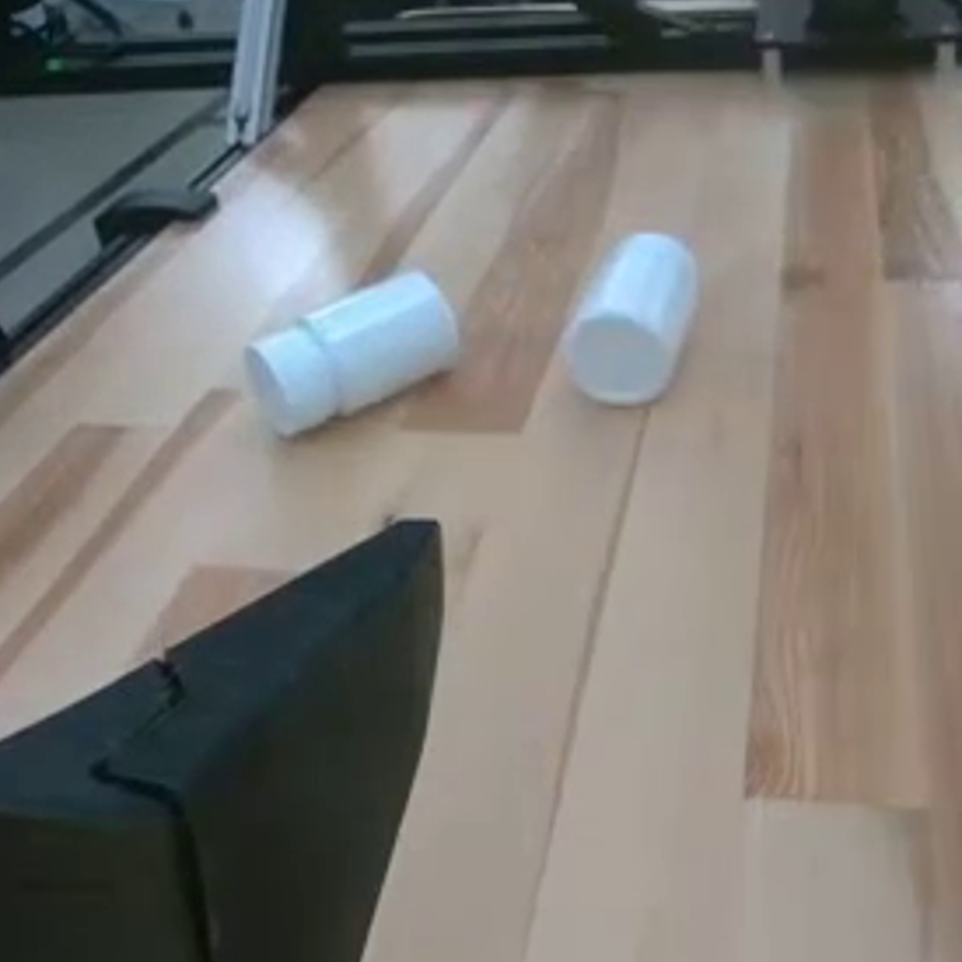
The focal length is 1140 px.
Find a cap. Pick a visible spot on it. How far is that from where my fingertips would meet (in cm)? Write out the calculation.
Where the fingertips would meet: pixel (747, 559), depth ≈ 10.9 cm
Cap: pixel (288, 362), depth ≈ 39.3 cm
Ahead = object depth - fingertip depth = 39.3 - 10.9 = 28.4 cm
Right of the fingertips ≈ -13.1 cm
Down from the fingertips ≈ -2.0 cm
Distance = √(ahead² + right² + down²) = √(28.4² + (-13.1)² + (-2.0)²) = 31.3 cm
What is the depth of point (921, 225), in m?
0.520
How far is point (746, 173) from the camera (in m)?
0.586
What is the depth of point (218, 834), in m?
0.063
